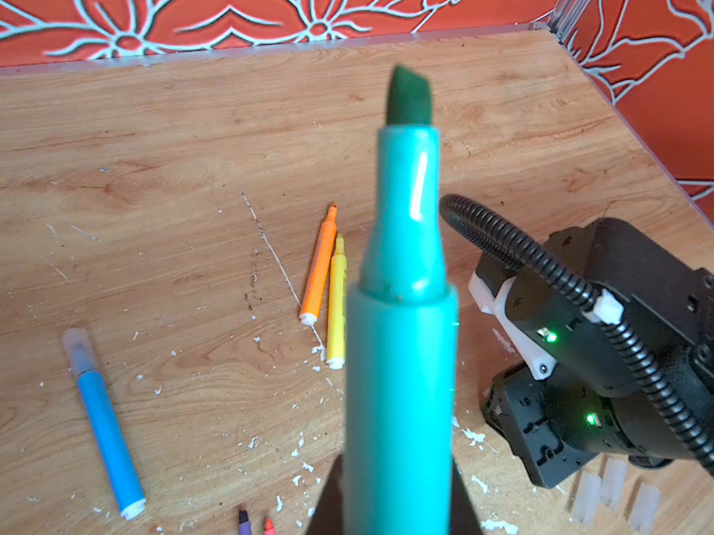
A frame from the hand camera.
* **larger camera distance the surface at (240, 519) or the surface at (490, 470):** the surface at (490, 470)
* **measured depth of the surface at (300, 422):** 34.7 centimetres
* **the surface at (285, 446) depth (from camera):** 33.8 centimetres
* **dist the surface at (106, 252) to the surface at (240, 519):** 23.2 centimetres
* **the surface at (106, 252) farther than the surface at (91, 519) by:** 7.8 centimetres
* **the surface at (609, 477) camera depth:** 36.6 centimetres
